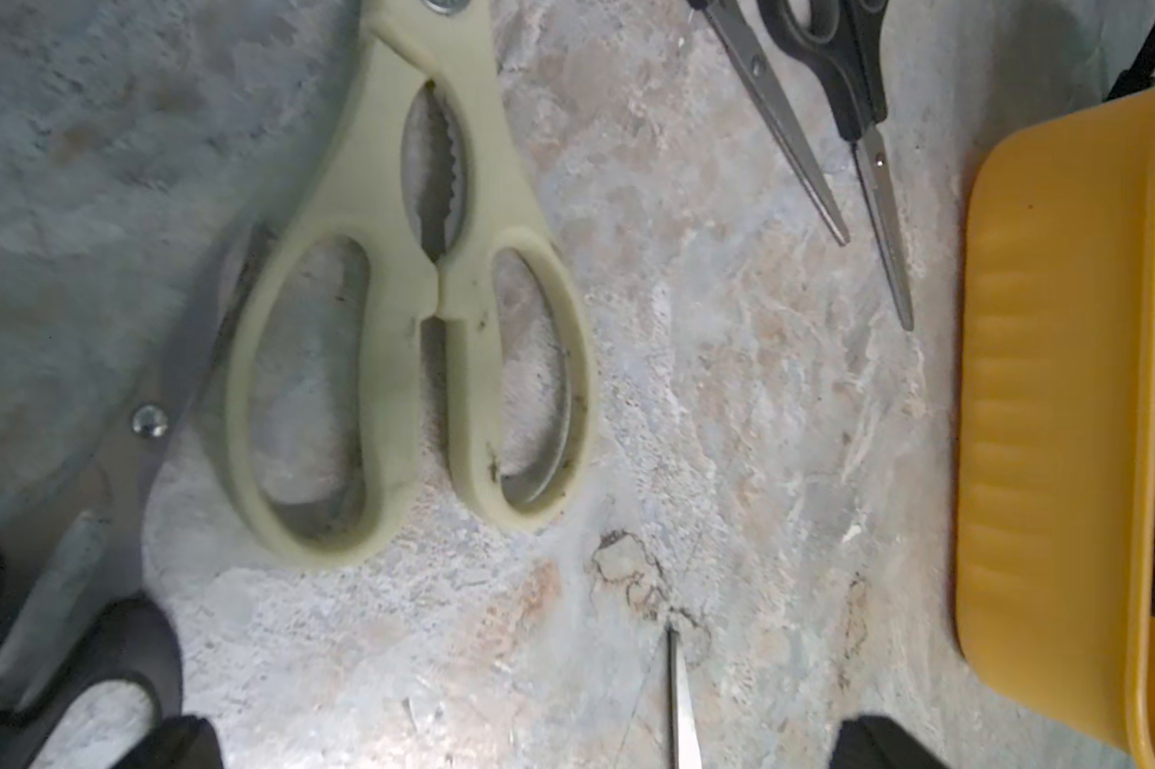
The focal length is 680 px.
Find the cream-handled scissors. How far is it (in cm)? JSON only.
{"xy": [428, 3], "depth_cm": 13.5}
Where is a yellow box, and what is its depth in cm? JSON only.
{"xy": [1091, 188], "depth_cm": 23.3}
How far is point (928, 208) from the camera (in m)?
0.26
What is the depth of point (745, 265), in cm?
20.6
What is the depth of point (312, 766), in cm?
13.9
